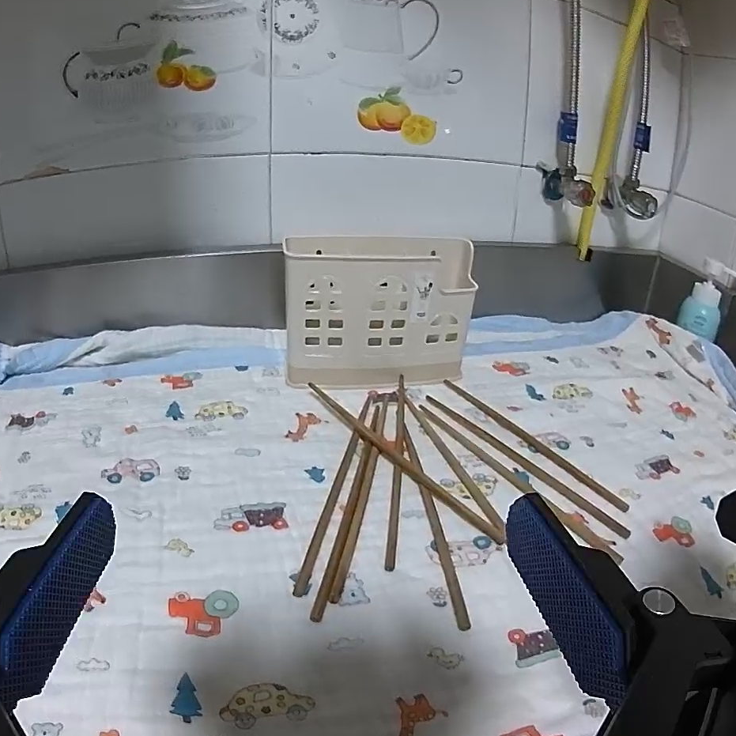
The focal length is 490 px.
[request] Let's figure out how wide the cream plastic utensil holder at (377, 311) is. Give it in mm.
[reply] It's about 189 mm across.
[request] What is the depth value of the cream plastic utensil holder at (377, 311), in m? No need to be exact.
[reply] 0.46 m or so.
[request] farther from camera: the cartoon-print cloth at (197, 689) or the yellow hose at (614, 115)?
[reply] The yellow hose lies farther out.
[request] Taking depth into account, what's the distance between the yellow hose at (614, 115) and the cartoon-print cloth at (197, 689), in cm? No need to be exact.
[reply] Looks like 76 cm.
